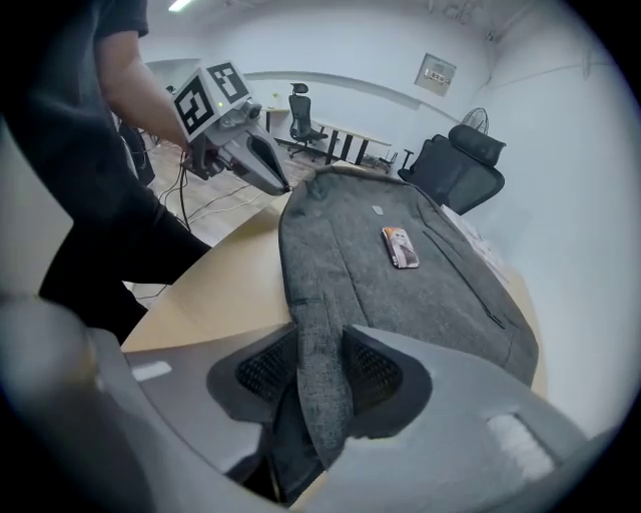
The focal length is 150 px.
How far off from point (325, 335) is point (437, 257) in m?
0.228

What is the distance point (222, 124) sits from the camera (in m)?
0.127

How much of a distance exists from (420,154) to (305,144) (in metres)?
1.781

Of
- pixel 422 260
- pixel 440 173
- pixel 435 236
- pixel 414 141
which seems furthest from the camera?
pixel 414 141

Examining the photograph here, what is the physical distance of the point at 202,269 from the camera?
163 millimetres

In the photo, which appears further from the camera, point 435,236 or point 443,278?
point 435,236

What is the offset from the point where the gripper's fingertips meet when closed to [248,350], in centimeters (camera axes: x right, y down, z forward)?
(-2.9, -0.3, -4.4)

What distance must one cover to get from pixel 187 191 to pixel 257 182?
1876mm

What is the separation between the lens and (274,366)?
0.075m

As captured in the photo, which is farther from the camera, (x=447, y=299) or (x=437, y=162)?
(x=437, y=162)

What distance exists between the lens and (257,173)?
17.7cm

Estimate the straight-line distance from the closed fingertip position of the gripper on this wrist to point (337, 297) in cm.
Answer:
4.3

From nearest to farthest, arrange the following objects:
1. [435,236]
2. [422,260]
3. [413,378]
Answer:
[413,378], [422,260], [435,236]

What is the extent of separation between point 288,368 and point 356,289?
0.095 meters

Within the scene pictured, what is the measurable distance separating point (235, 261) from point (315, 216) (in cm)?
12.5

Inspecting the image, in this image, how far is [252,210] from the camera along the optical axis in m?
1.296

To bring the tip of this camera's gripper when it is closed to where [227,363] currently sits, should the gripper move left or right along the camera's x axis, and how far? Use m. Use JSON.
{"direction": "left", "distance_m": 0.033}

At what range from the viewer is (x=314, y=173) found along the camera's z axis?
0.259 metres

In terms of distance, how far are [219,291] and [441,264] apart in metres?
0.323

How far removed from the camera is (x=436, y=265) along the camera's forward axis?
0.209 metres

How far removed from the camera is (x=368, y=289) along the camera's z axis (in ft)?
0.500

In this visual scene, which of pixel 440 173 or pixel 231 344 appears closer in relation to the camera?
pixel 231 344

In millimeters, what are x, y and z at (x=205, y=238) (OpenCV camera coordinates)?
(-914, -91, 1032)

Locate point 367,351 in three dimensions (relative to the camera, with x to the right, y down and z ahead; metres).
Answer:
(0.026, 0.056, 0.073)

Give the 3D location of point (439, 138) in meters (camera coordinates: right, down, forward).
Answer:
(1.675, -1.581, 1.510)

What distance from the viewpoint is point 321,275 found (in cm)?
15.2

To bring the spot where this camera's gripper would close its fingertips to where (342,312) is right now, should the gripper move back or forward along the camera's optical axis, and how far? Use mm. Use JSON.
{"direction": "forward", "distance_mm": 28}
